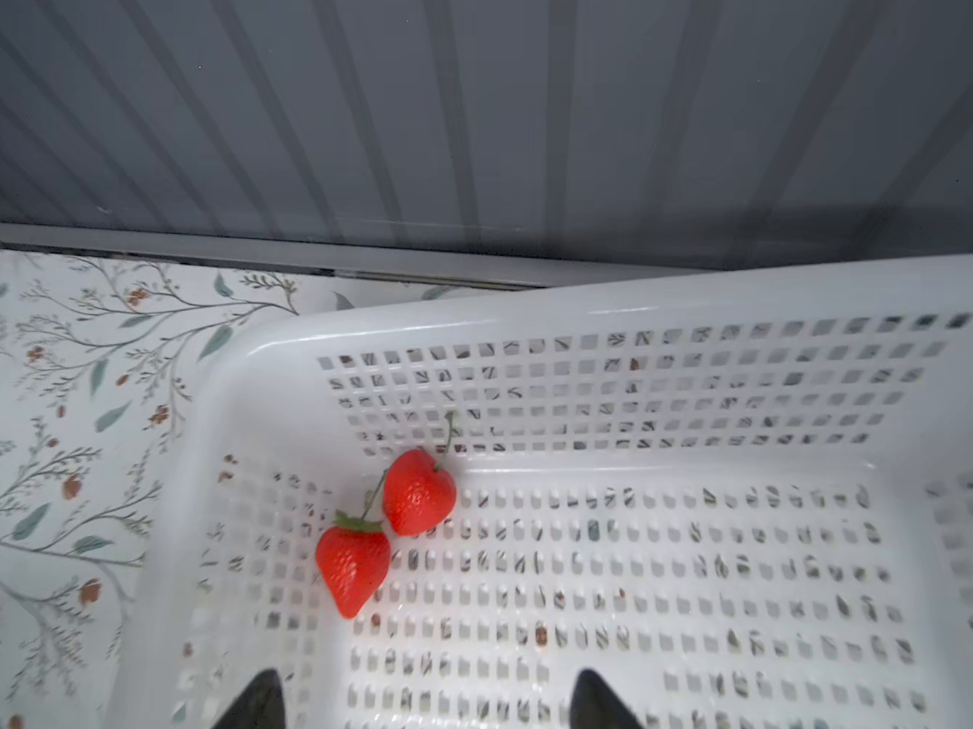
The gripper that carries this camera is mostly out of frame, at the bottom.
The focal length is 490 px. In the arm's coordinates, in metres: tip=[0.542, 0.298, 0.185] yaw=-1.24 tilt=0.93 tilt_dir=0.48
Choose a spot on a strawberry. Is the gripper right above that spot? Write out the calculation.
Strawberry: at (354, 547)
Spot straight below the gripper: (501, 686)
Gap right in the image ≈ -0.065 m
Gap up in the image ≈ 0.056 m
Image right, in the arm's axes = (cos(yaw), sin(yaw)) = (cos(-1.24), sin(-1.24)) = (0.325, -0.946)
Image up, in the arm's axes = (-sin(yaw), cos(yaw)) = (0.946, 0.325)
Move = gap right × image right + gap up × image up = -0.065 × (0.325, -0.946) + 0.056 × (0.946, 0.325) = (0.032, 0.080) m
New position = tip + move = (0.542, 0.298) + (0.032, 0.080) = (0.574, 0.378) m
Length of the move = √(0.032² + 0.080²) = 0.086 m
Lined up (within 0.02 m)? 0.086 ≥ 0.02, so no
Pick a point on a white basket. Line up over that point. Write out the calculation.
White basket: at (806, 510)
Spot straight below the gripper: (501, 686)
Gap right in the image ≈ 0.150 m
Gap up in the image ≈ 0.071 m
Image right, in the arm's axes = (cos(yaw), sin(yaw)) = (cos(-1.24), sin(-1.24)) = (0.325, -0.946)
Image up, in the arm's axes = (-sin(yaw), cos(yaw)) = (0.946, 0.325)
Move = gap right × image right + gap up × image up = 0.150 × (0.325, -0.946) + 0.071 × (0.946, 0.325) = (0.116, -0.119) m
New position = tip + move = (0.542, 0.298) + (0.116, -0.119) = (0.658, 0.179) m
Length of the move = √(0.116² + (-0.119)²) = 0.166 m
Already lined up (within 0.02 m)? 0.166 ≥ 0.02, so no
